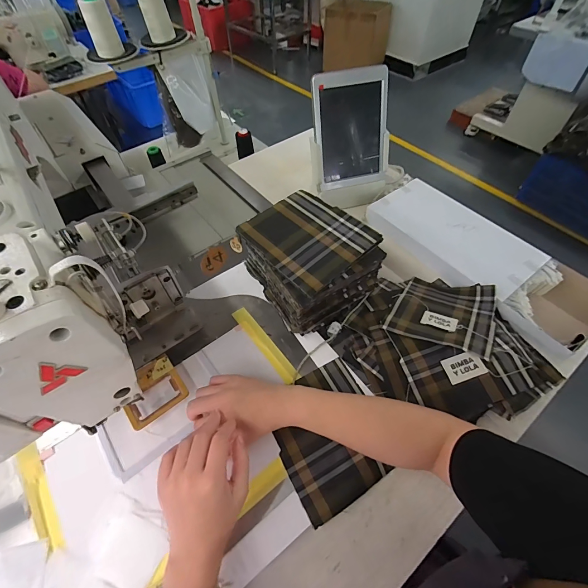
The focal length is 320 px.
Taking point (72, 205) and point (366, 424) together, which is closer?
point (366, 424)

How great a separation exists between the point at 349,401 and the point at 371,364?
0.101m

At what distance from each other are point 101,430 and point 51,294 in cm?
26.5

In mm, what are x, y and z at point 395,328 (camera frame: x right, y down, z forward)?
(156, 53, 494)

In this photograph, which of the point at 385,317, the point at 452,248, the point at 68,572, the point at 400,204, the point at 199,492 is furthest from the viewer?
the point at 400,204

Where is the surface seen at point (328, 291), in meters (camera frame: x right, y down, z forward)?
(0.048, -0.004, 0.442)

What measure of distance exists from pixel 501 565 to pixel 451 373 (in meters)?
0.226

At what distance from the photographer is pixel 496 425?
45.3cm

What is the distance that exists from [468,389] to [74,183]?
87.5 centimetres

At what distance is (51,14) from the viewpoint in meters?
1.347

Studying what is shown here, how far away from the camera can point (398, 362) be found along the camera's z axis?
18.27 inches

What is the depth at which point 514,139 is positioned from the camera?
7.053 ft

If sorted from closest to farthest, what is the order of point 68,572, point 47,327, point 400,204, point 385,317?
1. point 47,327
2. point 68,572
3. point 385,317
4. point 400,204

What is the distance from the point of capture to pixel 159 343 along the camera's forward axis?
48.0 centimetres

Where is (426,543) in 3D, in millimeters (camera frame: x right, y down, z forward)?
(158, 297, 381)

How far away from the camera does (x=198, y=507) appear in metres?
0.292

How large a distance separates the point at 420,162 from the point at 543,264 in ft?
5.811

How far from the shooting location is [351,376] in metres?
0.475

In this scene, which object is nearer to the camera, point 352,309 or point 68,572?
point 68,572

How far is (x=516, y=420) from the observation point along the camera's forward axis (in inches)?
17.92

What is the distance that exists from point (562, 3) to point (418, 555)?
2.308m

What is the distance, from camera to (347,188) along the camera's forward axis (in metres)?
0.669

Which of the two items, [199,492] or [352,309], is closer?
[199,492]
